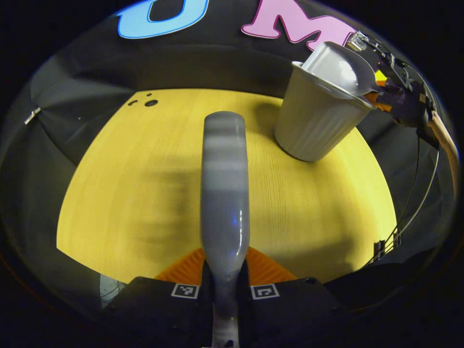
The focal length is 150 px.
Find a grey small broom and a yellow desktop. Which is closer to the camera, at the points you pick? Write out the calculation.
Grey small broom: at (224, 183), depth: about 11.6 cm
Yellow desktop: at (135, 193), depth: about 28.1 cm
Depths: 11.6 < 28.1
Closer to the camera: grey small broom
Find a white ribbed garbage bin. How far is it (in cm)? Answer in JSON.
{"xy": [314, 126], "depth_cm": 25.5}
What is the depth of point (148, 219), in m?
0.257
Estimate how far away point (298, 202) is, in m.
0.300
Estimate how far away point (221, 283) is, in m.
0.089
